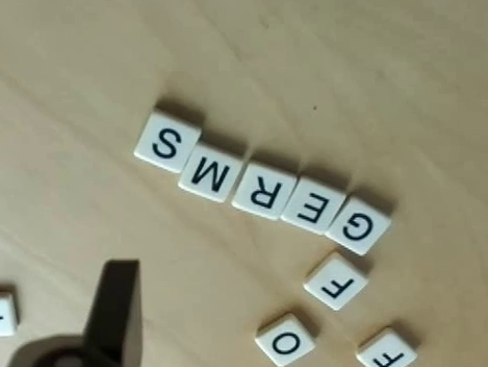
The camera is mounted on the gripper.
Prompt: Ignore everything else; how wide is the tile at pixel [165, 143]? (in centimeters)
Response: 1.8

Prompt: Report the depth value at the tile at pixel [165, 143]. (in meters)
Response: 0.268

